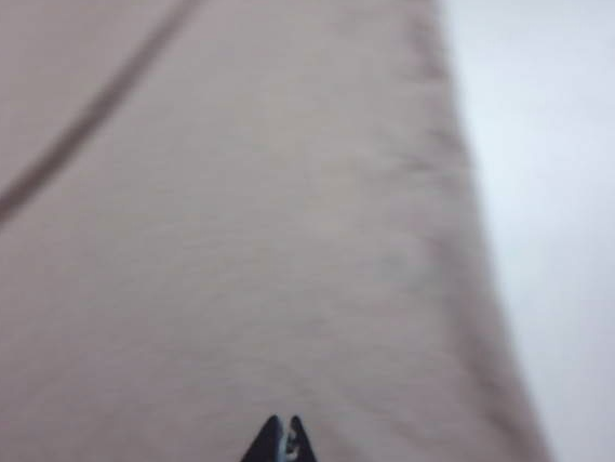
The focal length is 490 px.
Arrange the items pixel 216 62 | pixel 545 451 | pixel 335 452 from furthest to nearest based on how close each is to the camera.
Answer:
pixel 216 62 > pixel 335 452 > pixel 545 451

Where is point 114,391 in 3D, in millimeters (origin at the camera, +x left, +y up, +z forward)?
(98, -81, 253)

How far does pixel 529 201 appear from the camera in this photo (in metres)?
0.20

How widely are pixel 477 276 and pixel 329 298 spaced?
0.215 feet

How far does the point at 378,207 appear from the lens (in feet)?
0.75

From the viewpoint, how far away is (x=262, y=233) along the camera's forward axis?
251mm

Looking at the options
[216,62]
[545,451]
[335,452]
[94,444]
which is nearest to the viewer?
[545,451]

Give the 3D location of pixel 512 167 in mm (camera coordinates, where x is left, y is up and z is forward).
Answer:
(-89, 28, 210)

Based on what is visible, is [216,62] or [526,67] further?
[216,62]

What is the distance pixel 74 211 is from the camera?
312 mm

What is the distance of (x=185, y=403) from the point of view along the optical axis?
23.4 cm

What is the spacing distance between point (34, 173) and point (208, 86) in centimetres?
13.3

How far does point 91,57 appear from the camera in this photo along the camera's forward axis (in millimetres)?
363

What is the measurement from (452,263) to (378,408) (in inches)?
2.64

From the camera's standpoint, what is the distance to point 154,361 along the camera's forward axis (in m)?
0.25

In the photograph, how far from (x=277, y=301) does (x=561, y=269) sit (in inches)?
4.85

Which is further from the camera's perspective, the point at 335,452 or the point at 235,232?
the point at 235,232

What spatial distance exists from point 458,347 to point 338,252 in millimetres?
69

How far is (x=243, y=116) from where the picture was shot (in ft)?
0.94

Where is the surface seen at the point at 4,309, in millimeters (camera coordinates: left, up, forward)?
(183, -48, 307)

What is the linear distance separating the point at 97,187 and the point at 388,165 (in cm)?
18.5

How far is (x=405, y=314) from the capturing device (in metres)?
0.21

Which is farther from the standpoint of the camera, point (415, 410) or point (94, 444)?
point (94, 444)
